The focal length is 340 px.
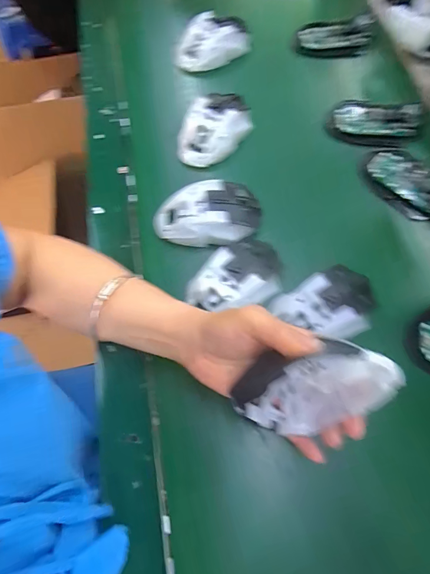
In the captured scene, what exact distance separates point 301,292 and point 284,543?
283 millimetres

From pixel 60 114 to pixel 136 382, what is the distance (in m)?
0.627

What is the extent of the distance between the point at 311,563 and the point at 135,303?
0.332 m

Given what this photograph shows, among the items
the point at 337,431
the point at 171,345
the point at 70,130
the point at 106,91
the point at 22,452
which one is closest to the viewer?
the point at 22,452

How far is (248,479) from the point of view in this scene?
41.9 cm

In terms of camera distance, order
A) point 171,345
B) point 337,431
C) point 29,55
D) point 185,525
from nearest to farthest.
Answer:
point 337,431 → point 171,345 → point 185,525 → point 29,55

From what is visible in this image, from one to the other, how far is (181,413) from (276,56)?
0.509 m

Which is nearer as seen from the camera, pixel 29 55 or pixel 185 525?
pixel 185 525

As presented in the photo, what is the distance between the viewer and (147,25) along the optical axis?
24.14 inches

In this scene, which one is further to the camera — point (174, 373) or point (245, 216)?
point (174, 373)

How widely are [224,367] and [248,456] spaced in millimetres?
226

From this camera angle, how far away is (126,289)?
0.301m

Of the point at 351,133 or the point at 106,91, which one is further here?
the point at 106,91

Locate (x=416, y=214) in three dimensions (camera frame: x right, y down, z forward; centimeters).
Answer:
(22.8, -8.2, 38.7)

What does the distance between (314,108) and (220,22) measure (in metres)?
0.171

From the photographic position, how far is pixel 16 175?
82.5 centimetres

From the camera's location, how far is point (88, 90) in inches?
18.74

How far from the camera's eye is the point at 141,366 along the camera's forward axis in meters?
0.326

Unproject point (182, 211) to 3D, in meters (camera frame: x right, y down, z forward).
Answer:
(-0.035, -0.081, 0.368)

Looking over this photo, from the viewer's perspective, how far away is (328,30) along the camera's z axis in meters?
0.485

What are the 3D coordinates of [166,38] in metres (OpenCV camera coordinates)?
(-0.085, -0.440, 0.603)

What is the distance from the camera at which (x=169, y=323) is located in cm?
27.4

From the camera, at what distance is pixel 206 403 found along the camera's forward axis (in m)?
0.445
